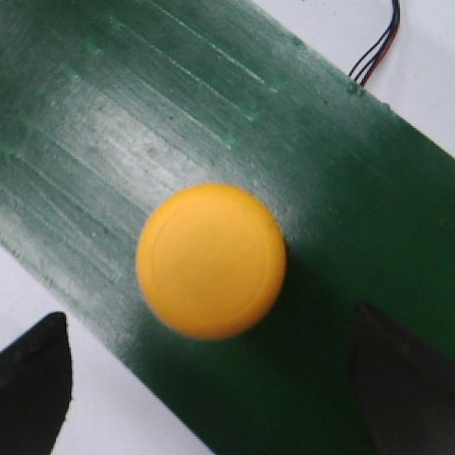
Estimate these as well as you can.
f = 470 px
What's the distance to the yellow button located at (211, 250) from the camera position?
5 inches
With the gripper opened to 2 inches, will the yellow button located at (211, 250) fit between the fingers?
yes
